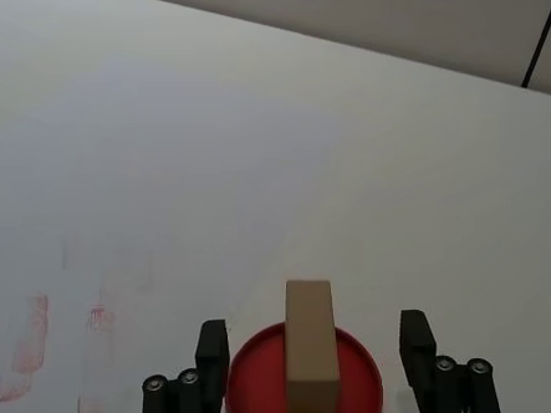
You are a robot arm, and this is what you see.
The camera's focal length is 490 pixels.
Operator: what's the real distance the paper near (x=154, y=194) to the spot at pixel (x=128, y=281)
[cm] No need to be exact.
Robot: around 7 cm
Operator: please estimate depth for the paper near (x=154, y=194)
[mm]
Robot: around 308 mm
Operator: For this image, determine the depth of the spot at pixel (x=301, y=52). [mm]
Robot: around 453 mm
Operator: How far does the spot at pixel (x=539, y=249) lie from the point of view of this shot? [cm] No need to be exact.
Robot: around 29 cm
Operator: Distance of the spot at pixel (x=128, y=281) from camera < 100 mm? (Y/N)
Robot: N
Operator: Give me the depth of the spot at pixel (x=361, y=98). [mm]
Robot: around 397 mm
